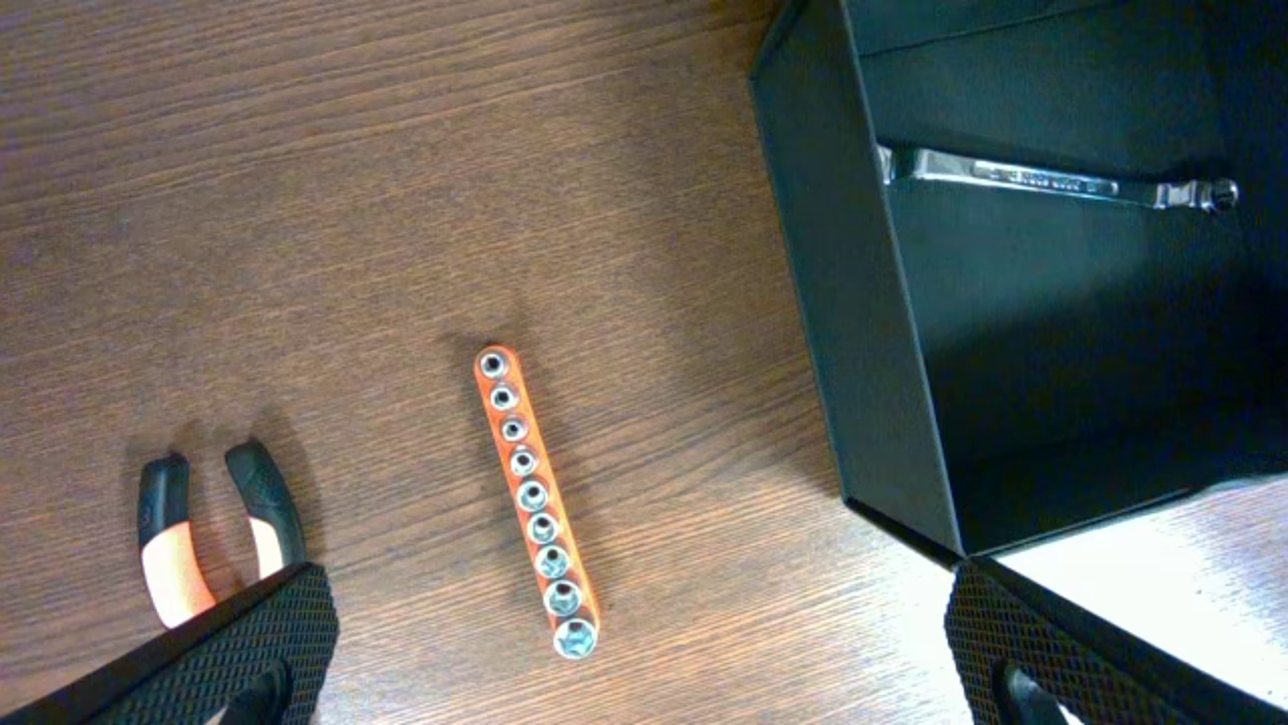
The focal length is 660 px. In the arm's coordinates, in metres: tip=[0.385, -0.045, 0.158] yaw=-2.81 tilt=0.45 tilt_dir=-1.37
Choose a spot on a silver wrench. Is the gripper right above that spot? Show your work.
Silver wrench: at (922, 164)
Going straight down, the gripper lands at: (617, 445)
Gap right in the image ≈ 0.119 m
Gap up in the image ≈ 0.113 m
Image right, in the arm's axes = (cos(yaw), sin(yaw)) = (cos(-2.81), sin(-2.81)) = (-0.946, -0.326)
Image up, in the arm's axes = (-sin(yaw), cos(yaw)) = (0.326, -0.946)
Move = gap right × image right + gap up × image up = 0.119 × (-0.946, -0.326) + 0.113 × (0.326, -0.946) = (-0.076, -0.146) m
Goal = tip + move = (0.385, -0.045) + (-0.076, -0.146) = (0.309, -0.191) m
Distance to move = √((-0.076)² + (-0.146)²) = 0.165 m
Lined up (within 0.02 m)? 0.165 ≥ 0.02, so no
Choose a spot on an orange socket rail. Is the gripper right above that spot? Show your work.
Orange socket rail: at (570, 603)
Going straight down, the gripper lands at: (617, 445)
Gap right in the image ≈ -0.017 m
Gap up in the image ≈ -0.055 m
Image right, in the arm's axes = (cos(yaw), sin(yaw)) = (cos(-2.81), sin(-2.81)) = (-0.946, -0.326)
Image up, in the arm's axes = (-sin(yaw), cos(yaw)) = (0.326, -0.946)
Move = gap right × image right + gap up × image up = -0.017 × (-0.946, -0.326) + (-0.055) × (0.326, -0.946) = (-0.002, 0.058) m
Goal = tip + move = (0.385, -0.045) + (-0.002, 0.058) = (0.383, 0.013) m
Distance to move = √((-0.002)² + 0.058²) = 0.058 m
Lined up (within 0.02 m)? 0.058 ≥ 0.02, so no
